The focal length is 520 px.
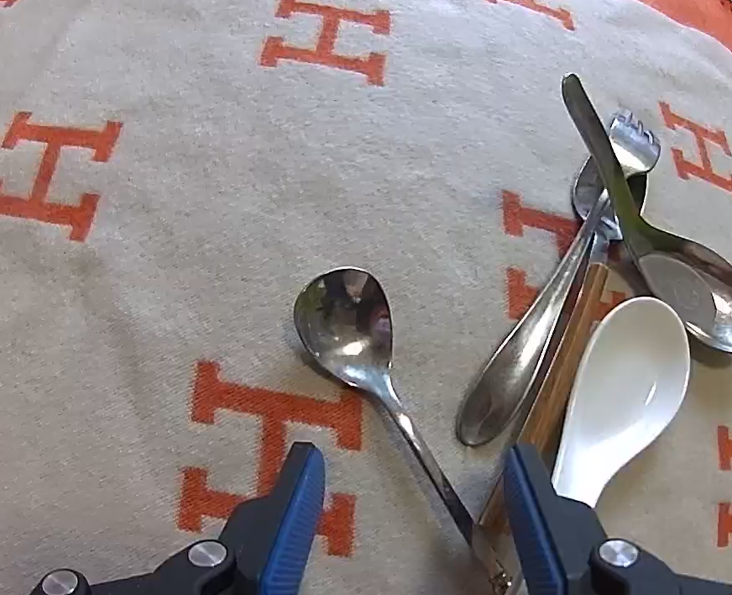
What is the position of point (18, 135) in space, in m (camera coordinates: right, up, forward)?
(-0.123, 0.057, 0.145)

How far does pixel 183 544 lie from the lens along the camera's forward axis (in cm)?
11.5

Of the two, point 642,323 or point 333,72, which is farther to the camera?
point 333,72

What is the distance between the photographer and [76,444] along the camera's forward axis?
119 millimetres

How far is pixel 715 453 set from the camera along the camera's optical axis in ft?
0.482

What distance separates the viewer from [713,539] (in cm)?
13.6

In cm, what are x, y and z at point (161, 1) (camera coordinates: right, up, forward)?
(-8.6, 12.0, 17.4)

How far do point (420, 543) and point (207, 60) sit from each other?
6.72 inches

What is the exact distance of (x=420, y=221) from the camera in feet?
0.515

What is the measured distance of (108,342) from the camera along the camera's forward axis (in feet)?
0.425

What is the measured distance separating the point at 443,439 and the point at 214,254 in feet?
0.270

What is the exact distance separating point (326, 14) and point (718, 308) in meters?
0.190

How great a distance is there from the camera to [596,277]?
14.7 centimetres

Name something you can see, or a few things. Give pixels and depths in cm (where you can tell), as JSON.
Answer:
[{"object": "larger steel spoon", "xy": [697, 290], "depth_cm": 16.4}, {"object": "white ceramic spoon", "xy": [630, 375], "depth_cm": 14.4}, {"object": "small steel spoon", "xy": [344, 324], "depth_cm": 13.3}, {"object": "fork", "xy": [622, 147]}]

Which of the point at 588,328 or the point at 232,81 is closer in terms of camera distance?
the point at 588,328

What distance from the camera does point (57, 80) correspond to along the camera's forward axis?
0.154m

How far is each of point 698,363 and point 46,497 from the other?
214 mm
